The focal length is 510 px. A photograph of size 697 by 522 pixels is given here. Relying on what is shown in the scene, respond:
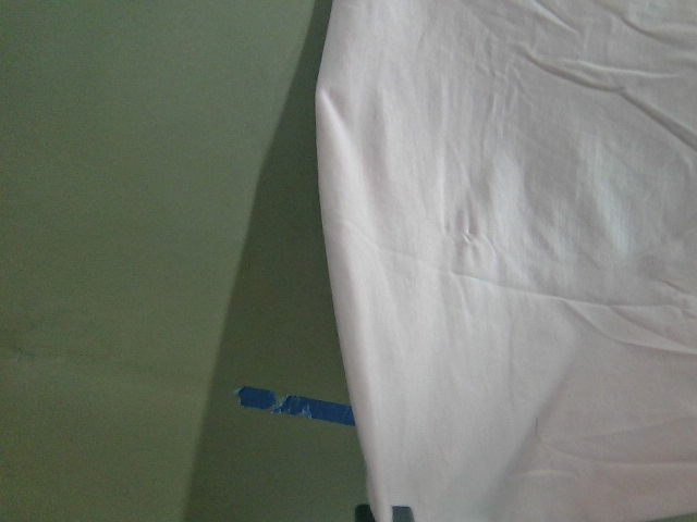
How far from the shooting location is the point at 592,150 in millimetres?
273

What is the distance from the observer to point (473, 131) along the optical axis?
0.870 ft

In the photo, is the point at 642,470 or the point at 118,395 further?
the point at 642,470

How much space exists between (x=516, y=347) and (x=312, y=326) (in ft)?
0.348

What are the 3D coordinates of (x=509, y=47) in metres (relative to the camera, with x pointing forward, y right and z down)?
(0.266, 0.084, -0.114)

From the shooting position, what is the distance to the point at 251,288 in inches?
10.07

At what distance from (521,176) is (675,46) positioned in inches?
4.59

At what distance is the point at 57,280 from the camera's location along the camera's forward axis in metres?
0.245

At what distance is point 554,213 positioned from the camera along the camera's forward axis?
26.7 centimetres

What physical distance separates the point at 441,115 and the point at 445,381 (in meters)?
0.135

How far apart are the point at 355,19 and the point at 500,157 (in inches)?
4.04

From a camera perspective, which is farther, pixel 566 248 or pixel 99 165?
pixel 566 248

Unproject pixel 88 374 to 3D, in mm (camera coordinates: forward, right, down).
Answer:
(248, -128, 54)

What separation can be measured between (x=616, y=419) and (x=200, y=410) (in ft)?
0.718

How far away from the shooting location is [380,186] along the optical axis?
25.0 cm

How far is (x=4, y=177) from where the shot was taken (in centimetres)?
24.1

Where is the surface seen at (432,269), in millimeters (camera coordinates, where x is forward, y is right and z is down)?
(254, 42, 3)

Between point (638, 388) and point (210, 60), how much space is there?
28.2cm

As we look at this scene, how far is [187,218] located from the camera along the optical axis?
251 millimetres

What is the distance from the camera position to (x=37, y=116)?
24.1 centimetres

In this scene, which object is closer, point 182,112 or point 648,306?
point 182,112
